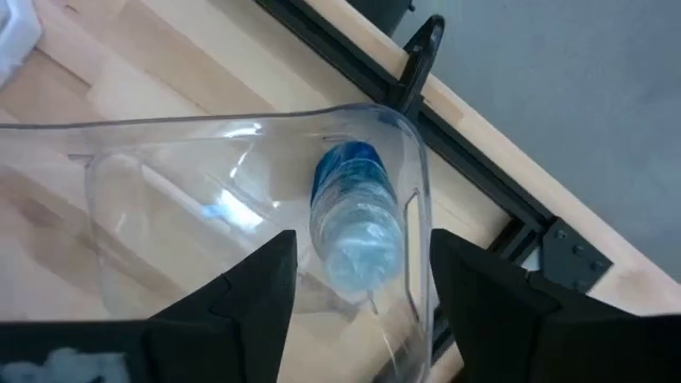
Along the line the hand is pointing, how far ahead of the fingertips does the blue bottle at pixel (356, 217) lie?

approx. 0.8 cm

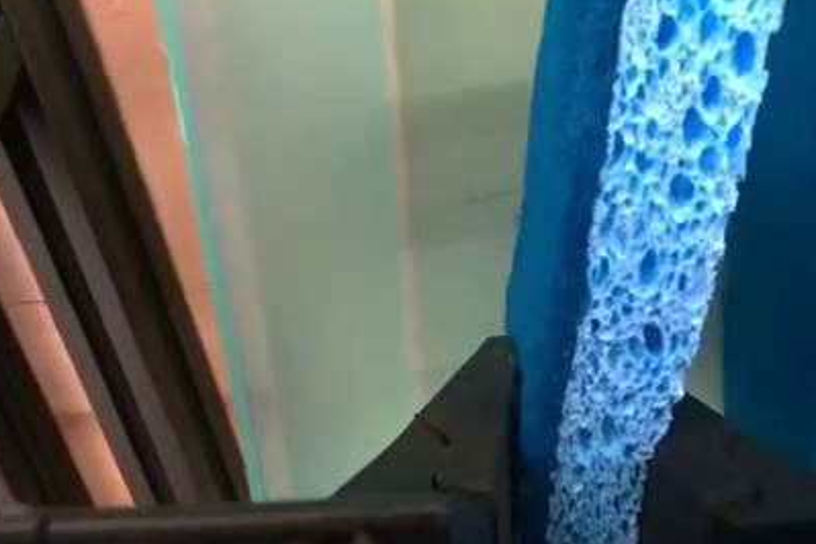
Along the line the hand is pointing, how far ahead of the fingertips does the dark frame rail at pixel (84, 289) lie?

approx. 4.0 cm

